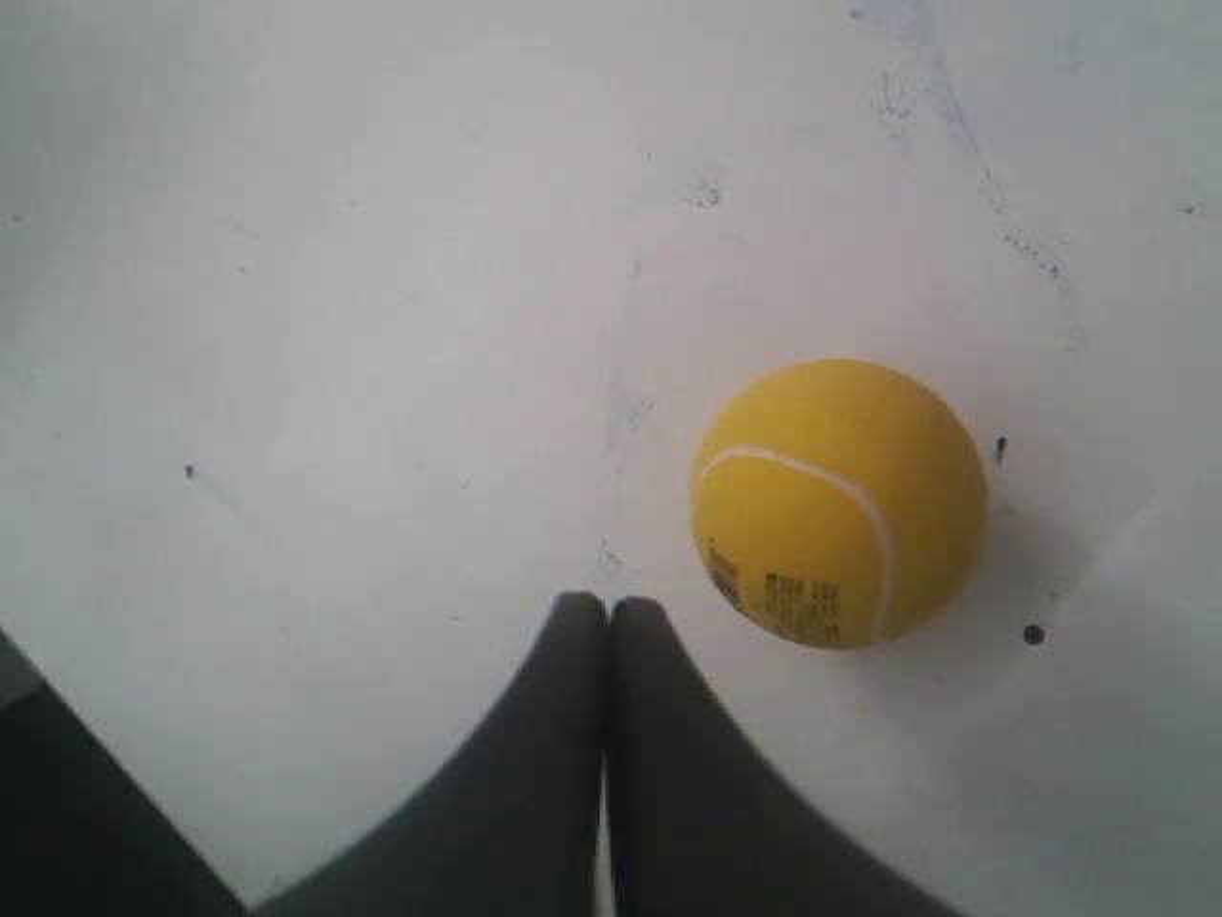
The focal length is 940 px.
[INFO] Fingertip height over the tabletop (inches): 4.6
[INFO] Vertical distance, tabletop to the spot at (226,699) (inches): 0.0
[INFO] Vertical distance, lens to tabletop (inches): 9.3
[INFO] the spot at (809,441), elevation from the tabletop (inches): 2.2
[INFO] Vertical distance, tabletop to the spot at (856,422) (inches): 2.2
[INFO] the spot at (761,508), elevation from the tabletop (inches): 2.3
